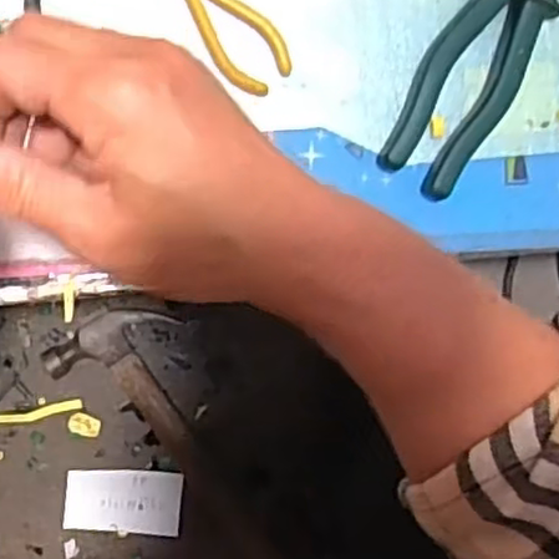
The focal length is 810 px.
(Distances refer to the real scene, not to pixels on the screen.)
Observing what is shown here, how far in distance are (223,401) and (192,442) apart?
4.8 centimetres

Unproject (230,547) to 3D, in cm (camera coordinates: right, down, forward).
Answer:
(-4.7, 24.6, 76.7)

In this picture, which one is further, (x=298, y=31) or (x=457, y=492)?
(x=298, y=31)

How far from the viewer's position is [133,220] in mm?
243

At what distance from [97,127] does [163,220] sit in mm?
34

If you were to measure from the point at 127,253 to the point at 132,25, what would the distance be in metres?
0.239

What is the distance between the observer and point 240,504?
30.37 inches

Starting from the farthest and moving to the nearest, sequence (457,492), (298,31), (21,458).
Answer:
(21,458) → (298,31) → (457,492)

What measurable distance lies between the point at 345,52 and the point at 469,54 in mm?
74

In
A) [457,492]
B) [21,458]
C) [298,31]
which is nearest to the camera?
[457,492]

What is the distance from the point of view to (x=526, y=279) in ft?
2.692

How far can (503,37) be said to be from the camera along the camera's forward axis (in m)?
0.477

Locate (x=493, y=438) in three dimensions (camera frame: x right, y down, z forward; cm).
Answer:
(6.9, 5.1, 27.8)

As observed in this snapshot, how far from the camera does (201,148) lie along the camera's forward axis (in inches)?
9.52

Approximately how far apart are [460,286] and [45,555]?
60.3 cm

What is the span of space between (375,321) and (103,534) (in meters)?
0.581

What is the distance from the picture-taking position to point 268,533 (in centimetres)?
77.1

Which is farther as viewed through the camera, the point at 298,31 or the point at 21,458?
the point at 21,458

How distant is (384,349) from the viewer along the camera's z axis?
27.1cm

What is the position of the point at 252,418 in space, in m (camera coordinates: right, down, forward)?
(-0.028, 0.130, 0.777)

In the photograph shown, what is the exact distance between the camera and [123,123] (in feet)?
0.769

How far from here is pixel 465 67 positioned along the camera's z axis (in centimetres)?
48.3
